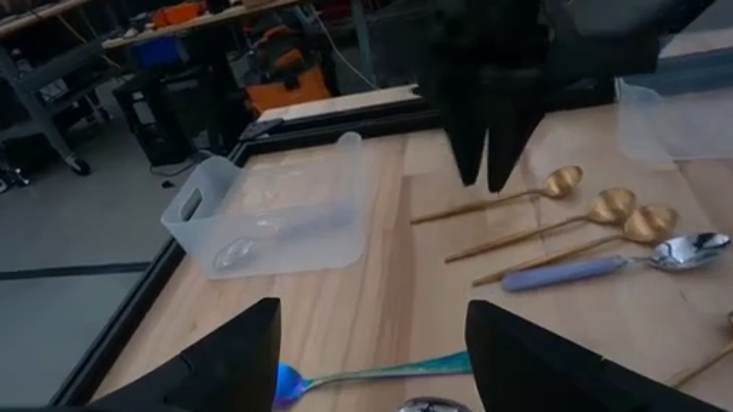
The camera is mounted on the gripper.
Q1. Suppose the silver-bowled spoon located at 687,252 is to be moved into the handle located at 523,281's column of the photo. Is the needed shift toward the left?
A1. yes

Q2. Suppose the teal-handled spoon located at 453,364 stays put and the silver-bowled spoon located at 687,252 is blown toward it. Would the silver-bowled spoon located at 687,252 drift to the right in the photo?
A2. no

Q3. Compared with the spot now at the image centre, does the handle slip out of the picture later or earlier when the camera turns right?
A3. later

